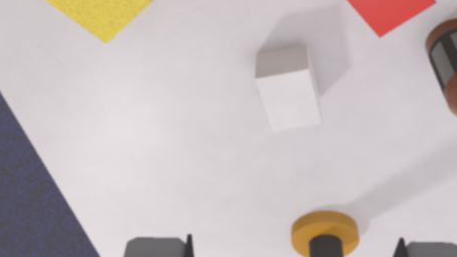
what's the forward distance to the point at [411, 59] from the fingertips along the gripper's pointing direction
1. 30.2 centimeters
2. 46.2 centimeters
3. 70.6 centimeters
1. 30.2 centimeters
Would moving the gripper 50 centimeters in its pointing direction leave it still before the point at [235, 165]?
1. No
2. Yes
1. No
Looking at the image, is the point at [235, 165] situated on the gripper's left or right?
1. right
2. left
2. left
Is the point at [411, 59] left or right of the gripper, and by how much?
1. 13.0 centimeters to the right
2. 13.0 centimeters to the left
1. 13.0 centimeters to the right
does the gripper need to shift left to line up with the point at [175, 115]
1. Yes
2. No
1. Yes
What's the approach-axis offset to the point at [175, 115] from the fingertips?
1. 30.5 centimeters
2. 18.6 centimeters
1. 30.5 centimeters
